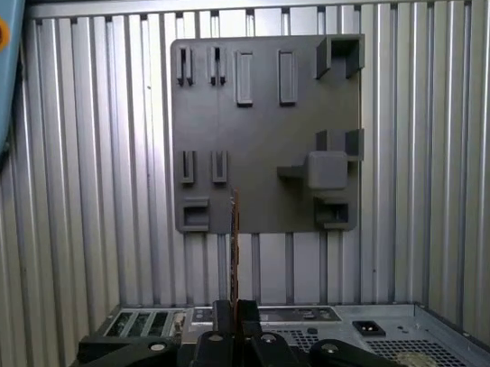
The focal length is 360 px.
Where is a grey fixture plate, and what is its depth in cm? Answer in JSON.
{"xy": [255, 97], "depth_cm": 39.2}
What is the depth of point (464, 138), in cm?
39.7
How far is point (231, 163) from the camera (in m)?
0.40
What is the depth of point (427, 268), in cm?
40.9
